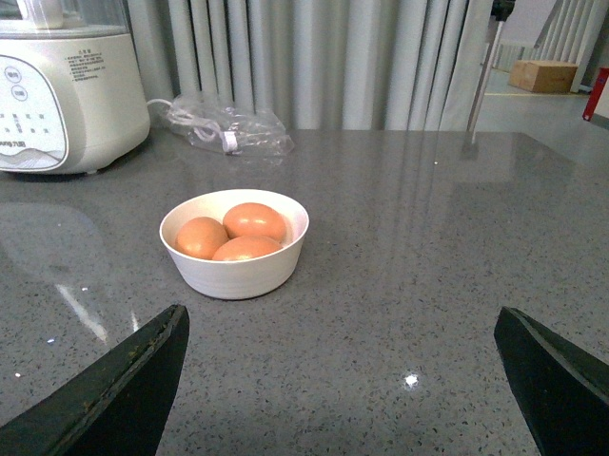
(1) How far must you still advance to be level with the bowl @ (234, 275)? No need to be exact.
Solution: 14 centimetres in the pointing direction.
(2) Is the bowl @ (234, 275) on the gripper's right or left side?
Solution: From what I can see, left.
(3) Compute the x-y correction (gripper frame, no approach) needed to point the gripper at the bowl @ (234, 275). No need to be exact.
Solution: Shift 6 centimetres left and 9 centimetres down.
